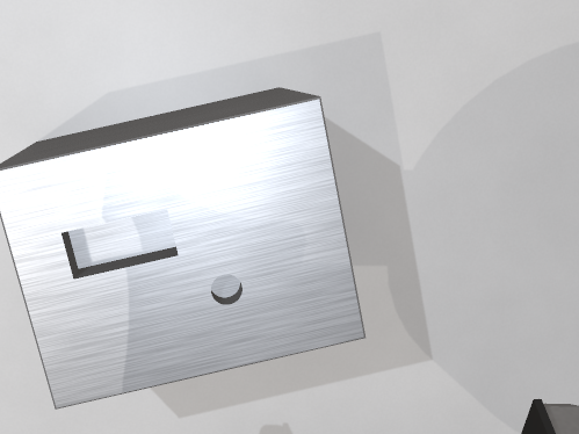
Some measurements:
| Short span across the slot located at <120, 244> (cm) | 1.2 cm |
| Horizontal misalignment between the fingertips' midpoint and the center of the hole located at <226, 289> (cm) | 1.1 cm |
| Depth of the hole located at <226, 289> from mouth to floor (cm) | 0.6 cm |
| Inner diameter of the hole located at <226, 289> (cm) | 0.8 cm |
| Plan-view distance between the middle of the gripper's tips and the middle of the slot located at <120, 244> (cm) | 1.7 cm |
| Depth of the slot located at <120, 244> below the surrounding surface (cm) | 1.0 cm |
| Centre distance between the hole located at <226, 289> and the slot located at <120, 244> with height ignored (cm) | 2.8 cm |
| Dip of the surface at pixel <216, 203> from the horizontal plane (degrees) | 0° |
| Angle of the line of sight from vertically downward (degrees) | 13° |
